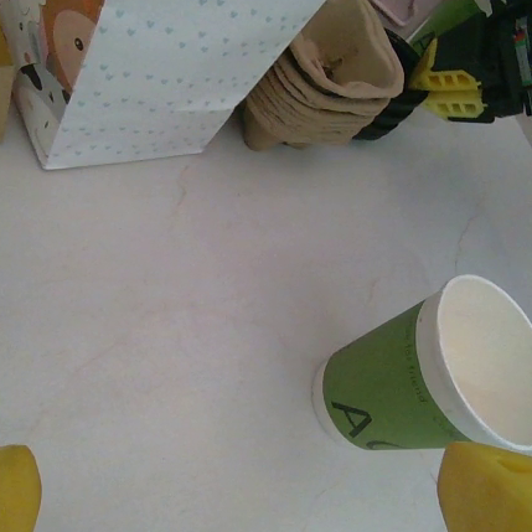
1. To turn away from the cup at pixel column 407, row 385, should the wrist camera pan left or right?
Left
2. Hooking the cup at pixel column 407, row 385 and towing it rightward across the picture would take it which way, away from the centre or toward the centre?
Away from the centre
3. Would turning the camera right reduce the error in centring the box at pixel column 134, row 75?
No
